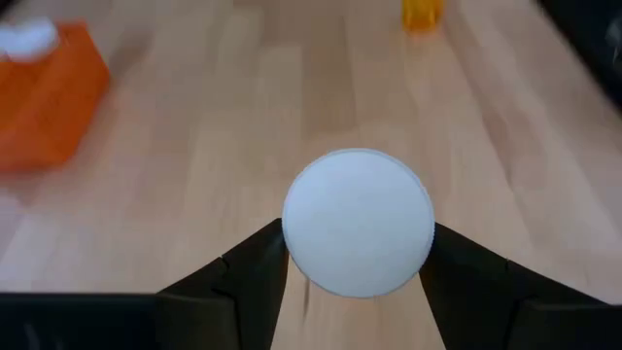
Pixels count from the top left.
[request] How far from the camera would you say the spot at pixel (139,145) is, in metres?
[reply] Around 0.284 m.
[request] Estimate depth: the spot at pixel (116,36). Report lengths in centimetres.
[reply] Somewhere near 39.7 cm.
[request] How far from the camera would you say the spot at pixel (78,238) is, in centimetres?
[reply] It's about 23.8 cm away.
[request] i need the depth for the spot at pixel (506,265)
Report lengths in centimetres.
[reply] Close to 6.9 cm.
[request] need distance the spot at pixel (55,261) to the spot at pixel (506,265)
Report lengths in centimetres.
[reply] It comes to 28.7 cm.
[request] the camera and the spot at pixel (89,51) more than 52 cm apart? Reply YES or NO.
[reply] NO
